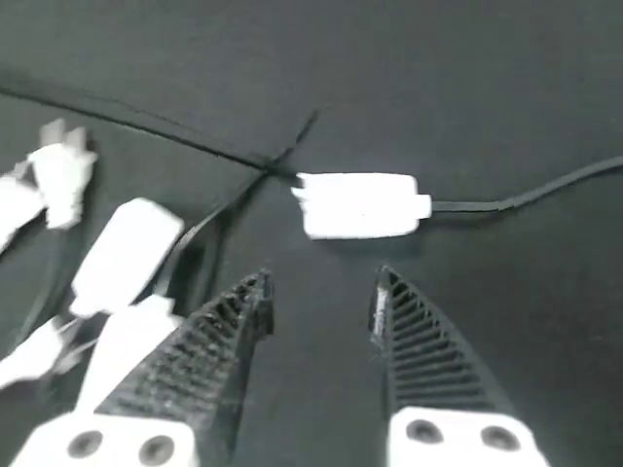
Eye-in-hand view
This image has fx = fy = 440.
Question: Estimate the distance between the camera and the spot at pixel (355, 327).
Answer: 212 millimeters.

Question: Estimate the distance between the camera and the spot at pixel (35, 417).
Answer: 206 millimeters.

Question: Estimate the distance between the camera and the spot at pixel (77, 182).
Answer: 227 millimeters.

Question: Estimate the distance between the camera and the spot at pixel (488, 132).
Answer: 231 millimeters.

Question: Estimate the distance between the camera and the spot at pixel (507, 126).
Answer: 232 millimeters.

